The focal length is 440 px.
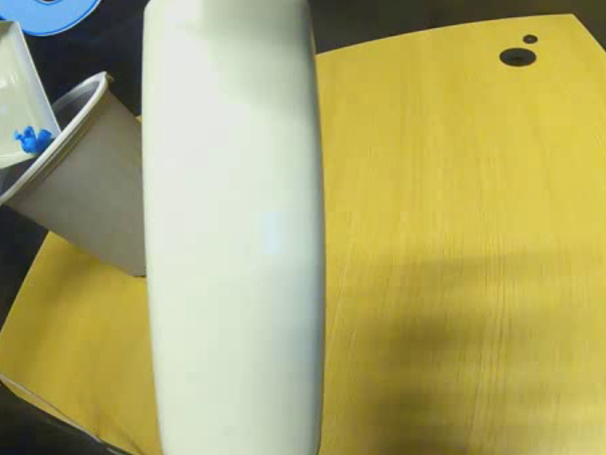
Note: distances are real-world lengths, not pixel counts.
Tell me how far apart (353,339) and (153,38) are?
1.215 feet

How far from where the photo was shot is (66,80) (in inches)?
33.55

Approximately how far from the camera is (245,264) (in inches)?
3.13

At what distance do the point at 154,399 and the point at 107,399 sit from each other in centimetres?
8.7

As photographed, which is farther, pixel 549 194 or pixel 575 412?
pixel 549 194

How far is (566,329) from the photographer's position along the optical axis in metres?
0.316

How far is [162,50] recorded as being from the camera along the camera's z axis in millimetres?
83

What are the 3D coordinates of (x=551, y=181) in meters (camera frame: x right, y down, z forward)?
(0.277, -0.065, 0.414)

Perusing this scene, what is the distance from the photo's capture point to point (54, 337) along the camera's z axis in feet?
1.979

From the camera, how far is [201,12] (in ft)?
0.265

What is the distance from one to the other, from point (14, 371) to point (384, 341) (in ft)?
2.161

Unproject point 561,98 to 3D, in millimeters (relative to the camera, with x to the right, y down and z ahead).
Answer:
(355, -205, 477)

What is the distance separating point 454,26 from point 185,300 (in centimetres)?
80.7

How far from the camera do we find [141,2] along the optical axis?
674 mm

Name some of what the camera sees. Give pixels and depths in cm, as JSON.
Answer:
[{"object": "light wood desktop", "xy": [510, 292], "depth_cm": 36.3}]

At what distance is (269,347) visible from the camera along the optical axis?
0.080m

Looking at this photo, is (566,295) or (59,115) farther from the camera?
(59,115)
